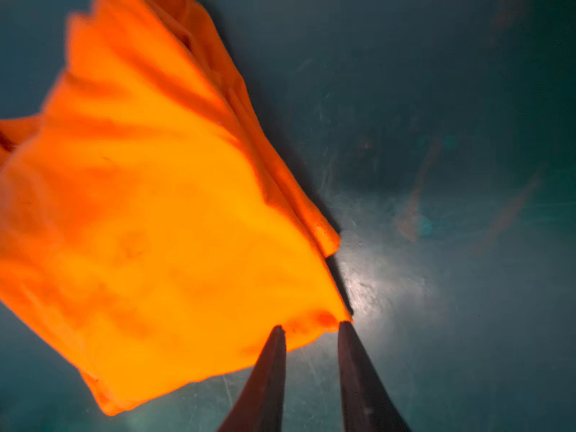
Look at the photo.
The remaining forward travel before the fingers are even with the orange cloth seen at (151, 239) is 61 mm.
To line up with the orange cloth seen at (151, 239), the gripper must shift left.
